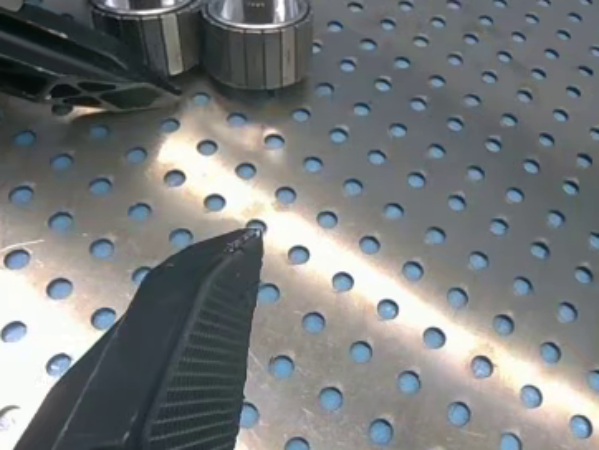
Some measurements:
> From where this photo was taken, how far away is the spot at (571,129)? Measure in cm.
That's 24.8 centimeters.
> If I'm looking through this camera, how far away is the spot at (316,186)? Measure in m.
0.220 meters or so.
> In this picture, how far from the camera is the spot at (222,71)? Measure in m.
Around 0.231 meters.
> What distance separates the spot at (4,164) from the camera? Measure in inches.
Maybe 8.2 inches.
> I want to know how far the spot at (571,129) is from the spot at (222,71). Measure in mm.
Looks like 136 millimeters.
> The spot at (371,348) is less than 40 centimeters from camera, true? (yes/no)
yes
